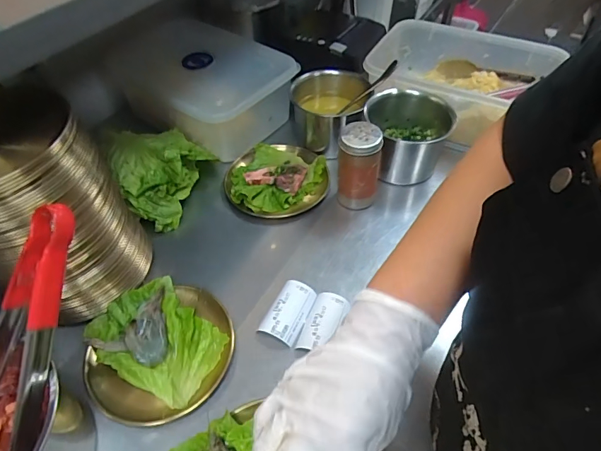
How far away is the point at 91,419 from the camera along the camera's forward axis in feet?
1.459

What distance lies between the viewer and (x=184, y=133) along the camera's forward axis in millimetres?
730

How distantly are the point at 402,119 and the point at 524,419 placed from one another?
1.972ft

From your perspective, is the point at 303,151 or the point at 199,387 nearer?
the point at 199,387

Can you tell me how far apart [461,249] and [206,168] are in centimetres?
50.8

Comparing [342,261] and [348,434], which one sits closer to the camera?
[348,434]

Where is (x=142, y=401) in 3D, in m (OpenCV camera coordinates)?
(-0.173, 0.193, 0.451)

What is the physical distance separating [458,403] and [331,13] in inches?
34.07

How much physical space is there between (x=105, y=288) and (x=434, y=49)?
0.700 meters

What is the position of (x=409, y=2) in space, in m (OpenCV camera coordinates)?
(0.293, -0.597, 1.106)

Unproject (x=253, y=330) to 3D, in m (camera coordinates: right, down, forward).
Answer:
(-0.058, 0.130, 0.512)

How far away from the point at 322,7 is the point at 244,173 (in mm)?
447

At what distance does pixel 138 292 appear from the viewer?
20.66 inches

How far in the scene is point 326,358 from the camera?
0.287 meters

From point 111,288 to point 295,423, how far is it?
36.8cm

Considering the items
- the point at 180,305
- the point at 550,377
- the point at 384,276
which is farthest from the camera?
the point at 180,305

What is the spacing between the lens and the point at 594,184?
0.610 ft

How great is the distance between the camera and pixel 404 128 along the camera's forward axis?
28.13 inches

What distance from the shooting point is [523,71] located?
713mm

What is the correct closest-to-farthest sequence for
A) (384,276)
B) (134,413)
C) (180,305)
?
(384,276), (134,413), (180,305)

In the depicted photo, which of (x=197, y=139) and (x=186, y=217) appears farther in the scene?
(x=197, y=139)

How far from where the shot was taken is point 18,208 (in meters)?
0.394

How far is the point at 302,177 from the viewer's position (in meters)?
0.674
